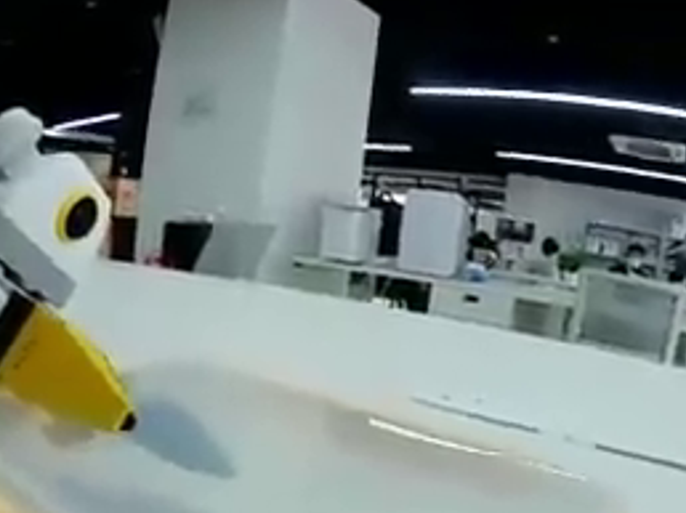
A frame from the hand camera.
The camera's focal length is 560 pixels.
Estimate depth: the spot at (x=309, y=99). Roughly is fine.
around 3.37 meters
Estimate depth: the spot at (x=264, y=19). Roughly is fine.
around 3.20 meters
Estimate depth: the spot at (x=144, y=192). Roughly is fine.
around 3.65 meters
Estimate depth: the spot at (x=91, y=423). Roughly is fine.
around 0.15 meters
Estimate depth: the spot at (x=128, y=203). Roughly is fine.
around 3.78 meters
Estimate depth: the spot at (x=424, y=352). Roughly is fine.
around 0.77 meters
